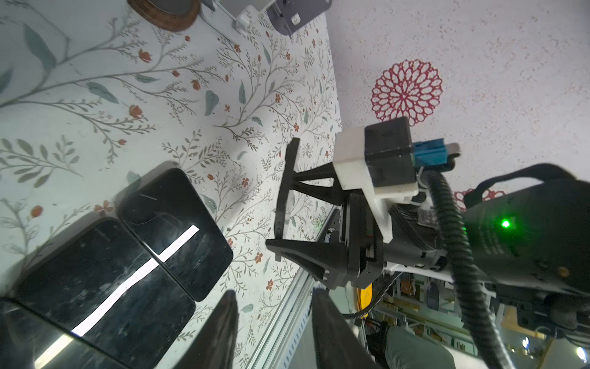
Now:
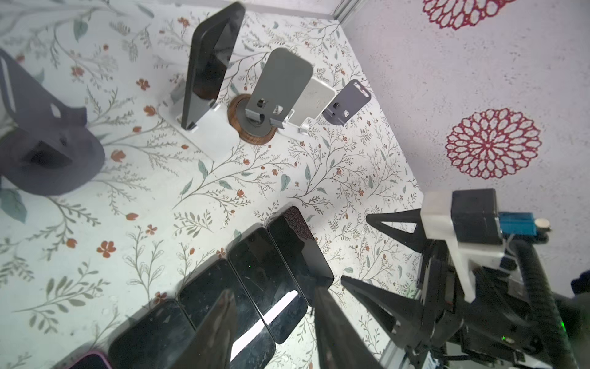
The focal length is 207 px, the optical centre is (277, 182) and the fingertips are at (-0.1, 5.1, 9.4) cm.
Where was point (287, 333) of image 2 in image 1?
[209, 288]
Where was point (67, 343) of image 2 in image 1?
out of view
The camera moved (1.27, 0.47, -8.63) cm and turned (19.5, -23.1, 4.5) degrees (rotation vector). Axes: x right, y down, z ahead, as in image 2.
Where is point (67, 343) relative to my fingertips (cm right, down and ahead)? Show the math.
In image 1: out of view, so can't triangulate
Depth by eye ~ 20.0 cm
Right of the camera ~ -20.4 cm
Down from the camera ~ 14.7 cm
From the fingertips = (right, down, depth) - fingertips = (-20.4, 14.7, 20.0) - (-0.1, 5.1, 9.4) = (-20.3, 9.6, 10.6) cm
Between the fingers? no
